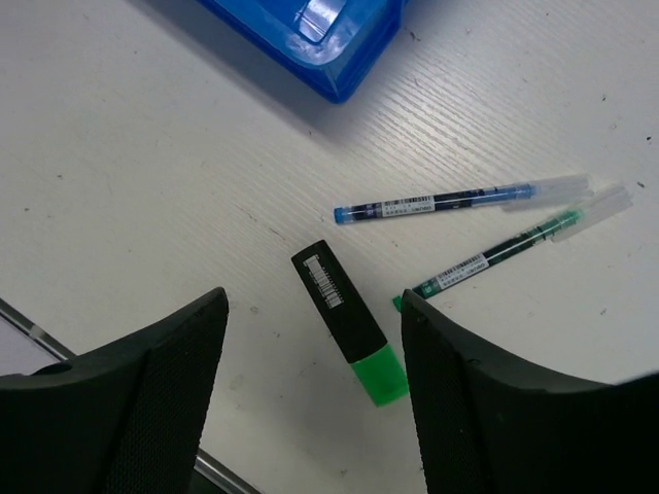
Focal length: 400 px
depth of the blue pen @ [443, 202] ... 227 millimetres.
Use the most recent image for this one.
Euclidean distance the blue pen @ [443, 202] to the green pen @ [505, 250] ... 46 millimetres.
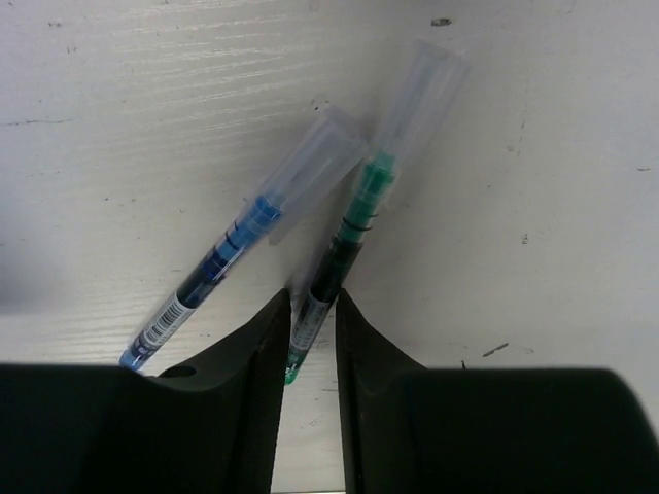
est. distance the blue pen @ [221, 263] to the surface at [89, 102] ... 57 millimetres.
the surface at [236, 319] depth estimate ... 159 millimetres.
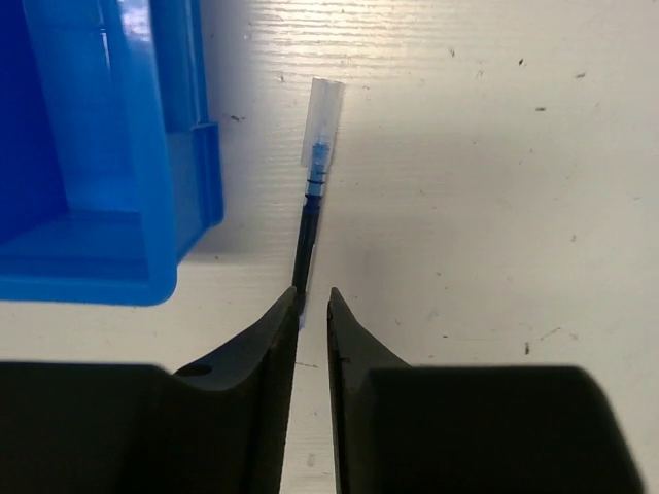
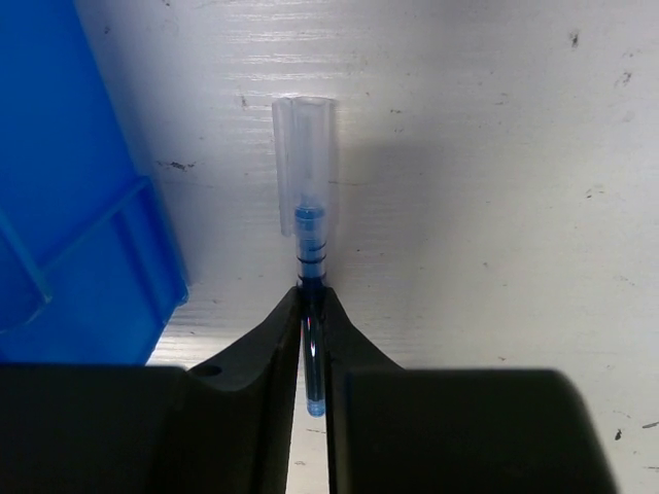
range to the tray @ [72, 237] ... 91 millimetres.
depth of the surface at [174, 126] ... 114 millimetres.
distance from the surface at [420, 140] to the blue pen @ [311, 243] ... 45 millimetres.
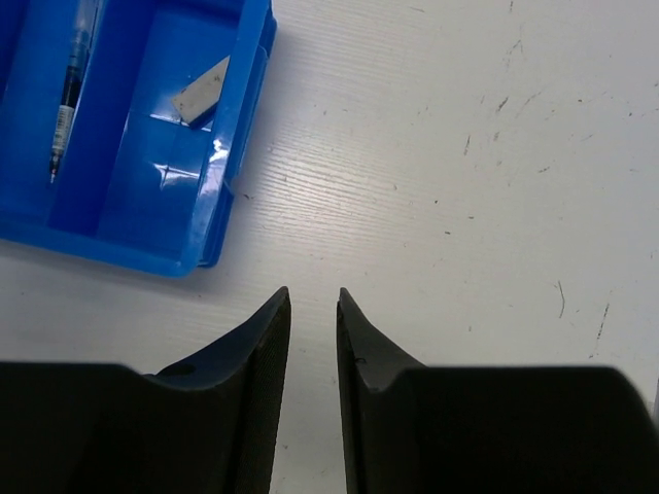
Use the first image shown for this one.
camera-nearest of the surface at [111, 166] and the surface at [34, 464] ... The surface at [34, 464].
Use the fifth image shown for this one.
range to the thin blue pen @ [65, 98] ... 269 millimetres.
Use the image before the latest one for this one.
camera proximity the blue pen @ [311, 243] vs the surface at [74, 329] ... The surface at [74, 329].
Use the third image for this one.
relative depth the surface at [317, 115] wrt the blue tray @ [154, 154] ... 73 millimetres.
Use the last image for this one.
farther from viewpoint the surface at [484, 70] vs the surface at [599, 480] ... The surface at [484, 70].
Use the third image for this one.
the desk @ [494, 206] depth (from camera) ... 215 millimetres.
